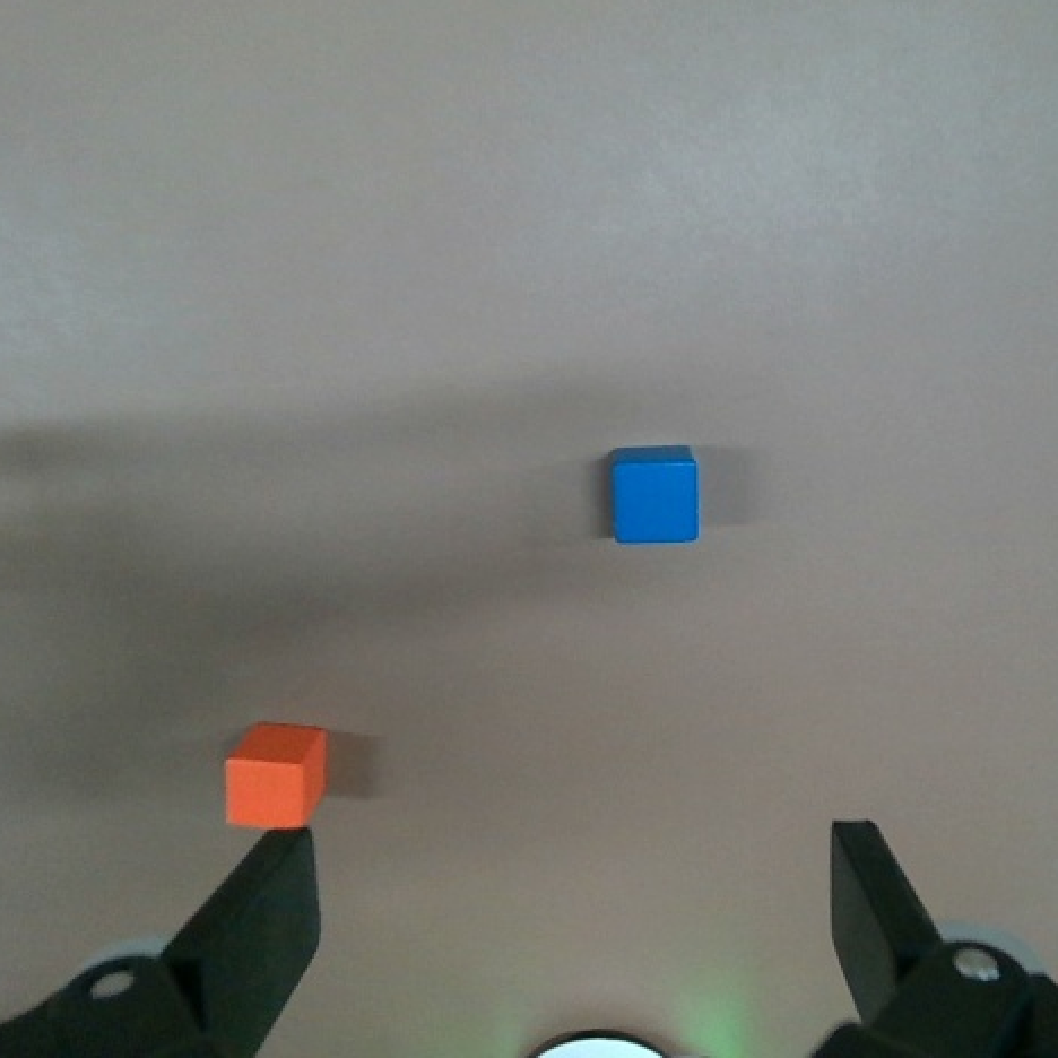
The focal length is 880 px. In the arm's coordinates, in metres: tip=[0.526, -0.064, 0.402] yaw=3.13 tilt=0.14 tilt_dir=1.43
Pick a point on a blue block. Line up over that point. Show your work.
Blue block: at (654, 480)
Going straight down, the gripper lands at: (618, 462)
Offset right in the picture ≈ 0.021 m
Offset up in the picture ≈ -0.009 m
Picture right, in the arm's axes = (cos(yaw), sin(yaw)) = (cos(3.13), sin(3.13)) = (-1.000, 0.012)
Picture up, in the arm's axes = (-sin(yaw), cos(yaw)) = (-0.012, -1.000)
Move = offset right × picture right + offset up × picture up = 0.021 × (-1.000, 0.012) + (-0.009) × (-0.012, -1.000) = (-0.021, 0.009) m
New position = tip + move = (0.526, -0.064) + (-0.021, 0.009) = (0.505, -0.055) m
Length of the move = √((-0.021)² + 0.009²) = 0.023 m
Lined up before the move (within 0.02 m)? 0.023 ≥ 0.02, so no
